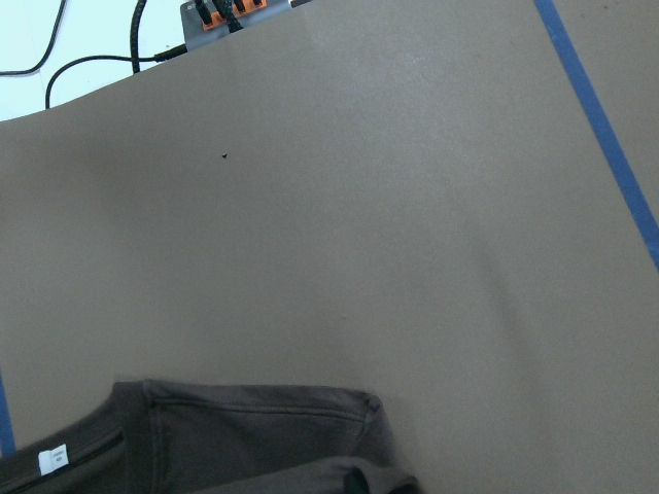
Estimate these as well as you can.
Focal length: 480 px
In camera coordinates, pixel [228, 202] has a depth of 0.304 meters.
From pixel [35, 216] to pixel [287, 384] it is 0.206 meters.
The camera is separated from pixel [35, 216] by 0.322 meters.
